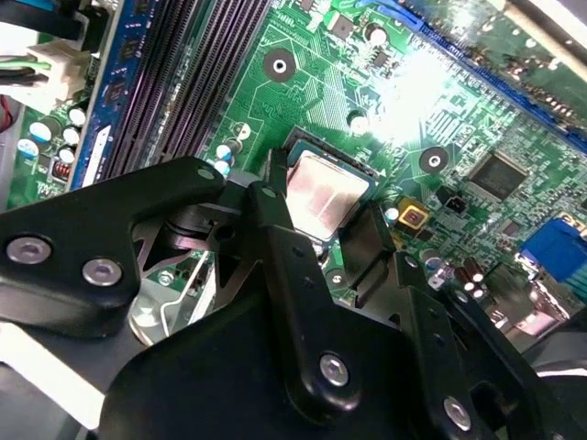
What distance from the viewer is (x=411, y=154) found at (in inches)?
6.02

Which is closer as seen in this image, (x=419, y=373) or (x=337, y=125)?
(x=419, y=373)

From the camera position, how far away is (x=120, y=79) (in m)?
0.119

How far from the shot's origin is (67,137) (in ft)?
0.449

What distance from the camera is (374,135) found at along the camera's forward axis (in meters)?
0.149

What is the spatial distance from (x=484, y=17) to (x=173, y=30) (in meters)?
0.098

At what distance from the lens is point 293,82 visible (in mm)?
138

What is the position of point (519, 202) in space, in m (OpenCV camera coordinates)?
(0.104, -0.007, 0.164)

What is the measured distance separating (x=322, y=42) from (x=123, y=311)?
0.112 metres

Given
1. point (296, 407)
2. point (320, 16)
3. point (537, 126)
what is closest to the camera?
point (296, 407)

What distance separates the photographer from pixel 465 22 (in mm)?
85

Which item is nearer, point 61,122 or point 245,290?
point 245,290

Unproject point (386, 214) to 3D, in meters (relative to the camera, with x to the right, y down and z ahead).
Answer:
(0.041, -0.001, 0.159)

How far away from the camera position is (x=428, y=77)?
0.449ft

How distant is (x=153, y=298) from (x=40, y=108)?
12.0cm

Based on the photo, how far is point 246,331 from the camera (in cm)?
7.0

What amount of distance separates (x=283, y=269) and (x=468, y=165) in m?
0.113

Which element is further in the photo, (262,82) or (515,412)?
(262,82)

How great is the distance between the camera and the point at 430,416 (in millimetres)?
64

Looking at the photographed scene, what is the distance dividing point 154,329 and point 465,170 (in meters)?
0.183

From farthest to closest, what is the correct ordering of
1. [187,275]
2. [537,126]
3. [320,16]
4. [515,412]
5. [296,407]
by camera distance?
[187,275], [537,126], [320,16], [515,412], [296,407]

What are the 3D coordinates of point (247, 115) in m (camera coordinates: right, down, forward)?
(-0.018, -0.041, 0.144)

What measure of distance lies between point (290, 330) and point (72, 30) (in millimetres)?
108
